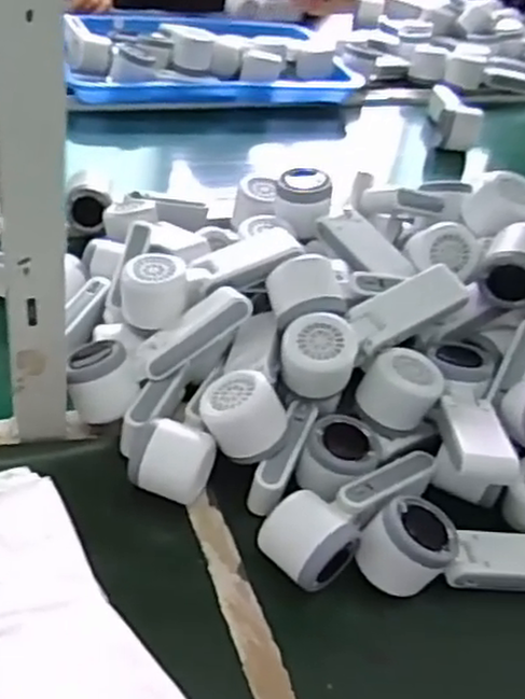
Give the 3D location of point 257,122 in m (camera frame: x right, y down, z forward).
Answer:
(-0.017, -0.351, 1.266)

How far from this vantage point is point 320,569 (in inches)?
21.24

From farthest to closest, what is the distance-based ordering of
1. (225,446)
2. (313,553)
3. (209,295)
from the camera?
(209,295), (225,446), (313,553)

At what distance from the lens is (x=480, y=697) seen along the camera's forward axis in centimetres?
51.4

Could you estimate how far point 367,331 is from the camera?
653 mm

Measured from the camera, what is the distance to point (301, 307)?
0.654 m

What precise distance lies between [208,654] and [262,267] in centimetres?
32.9

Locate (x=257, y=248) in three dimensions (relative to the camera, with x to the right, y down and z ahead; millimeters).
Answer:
(-9, -88, 707)

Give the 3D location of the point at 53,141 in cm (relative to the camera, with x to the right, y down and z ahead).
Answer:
(-13.1, -12.7, 47.5)

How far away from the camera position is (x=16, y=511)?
47.9 centimetres

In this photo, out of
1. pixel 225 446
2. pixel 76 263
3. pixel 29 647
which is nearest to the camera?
pixel 29 647

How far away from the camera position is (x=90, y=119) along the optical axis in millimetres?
1171

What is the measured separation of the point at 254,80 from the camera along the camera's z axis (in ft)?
4.162

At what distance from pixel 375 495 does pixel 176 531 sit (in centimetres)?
15.2

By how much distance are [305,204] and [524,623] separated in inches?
16.71

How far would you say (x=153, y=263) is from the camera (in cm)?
66.7

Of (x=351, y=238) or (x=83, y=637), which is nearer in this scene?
(x=83, y=637)

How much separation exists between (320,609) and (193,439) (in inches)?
6.20

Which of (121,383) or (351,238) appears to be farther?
(351,238)

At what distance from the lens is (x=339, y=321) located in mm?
641

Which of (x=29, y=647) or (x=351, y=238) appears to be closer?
(x=29, y=647)

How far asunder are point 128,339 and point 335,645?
305 millimetres

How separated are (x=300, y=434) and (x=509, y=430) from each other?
0.524 feet
